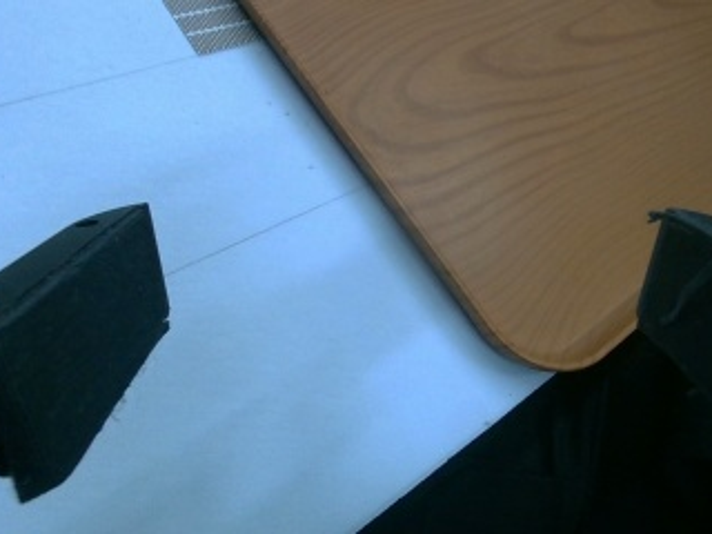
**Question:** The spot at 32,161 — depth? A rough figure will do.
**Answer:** 178 mm

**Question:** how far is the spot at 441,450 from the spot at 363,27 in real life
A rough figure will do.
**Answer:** 201 mm

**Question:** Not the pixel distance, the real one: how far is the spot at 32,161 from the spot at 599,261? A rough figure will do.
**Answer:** 233 mm

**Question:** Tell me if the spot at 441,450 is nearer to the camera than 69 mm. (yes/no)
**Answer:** no

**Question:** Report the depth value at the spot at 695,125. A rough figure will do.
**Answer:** 269 mm

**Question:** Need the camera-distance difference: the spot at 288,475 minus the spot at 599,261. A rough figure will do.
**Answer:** -61 mm

